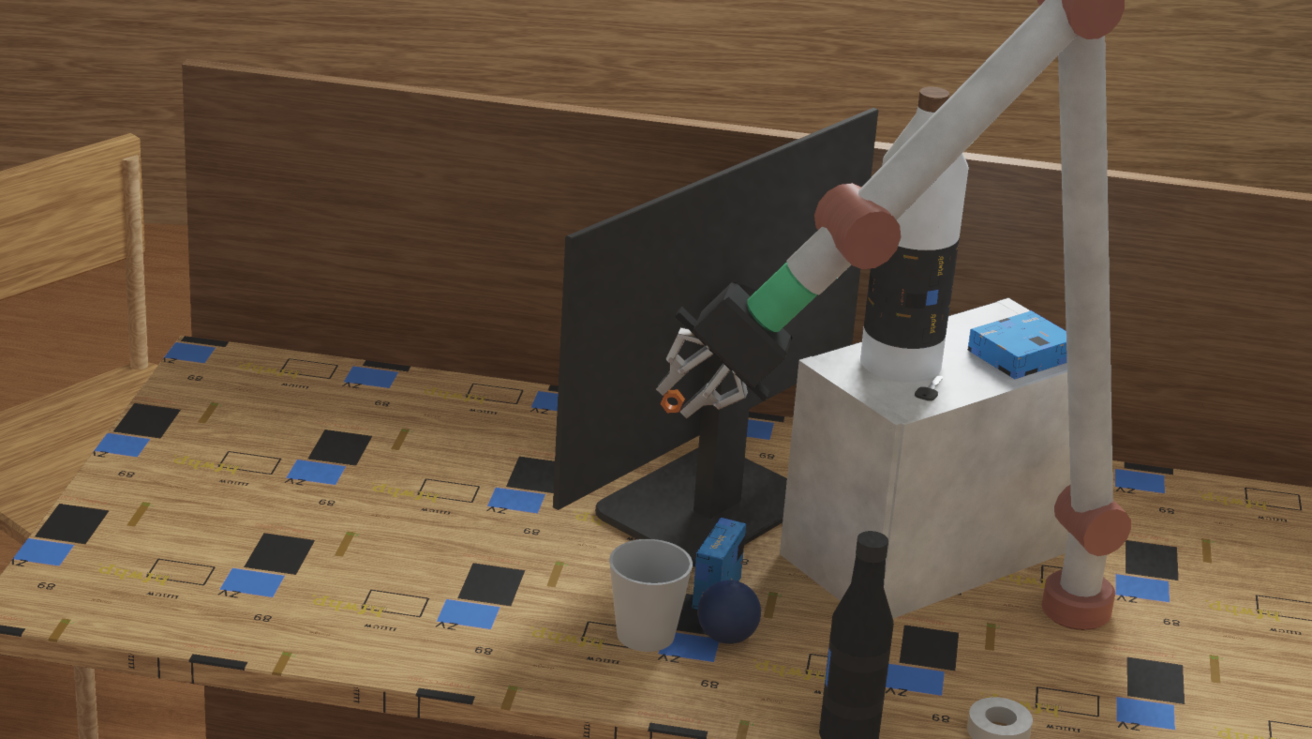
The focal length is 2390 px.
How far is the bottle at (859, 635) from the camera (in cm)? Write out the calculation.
True span ≈ 6.0 cm
Endpoints: (830, 632), (891, 640)
Span in pixels = √((891 − 830)² + (640 − 632)²) = 62 px
Depth = focal length × true span / span in pixels = 2390 × 6.0 / 62 = 231.3 cm
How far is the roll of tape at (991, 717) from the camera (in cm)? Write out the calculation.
True span ≈ 6.5 cm
Endpoints: (968, 717), (1032, 717)
Span in pixels = 1032 − 968 = 64 px
Depth = focal length × true span / span in pixels = 2390 × 6.5 / 64 = 242.7 cm
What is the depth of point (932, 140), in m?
2.183
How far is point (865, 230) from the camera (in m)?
2.156
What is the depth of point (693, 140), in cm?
287.9
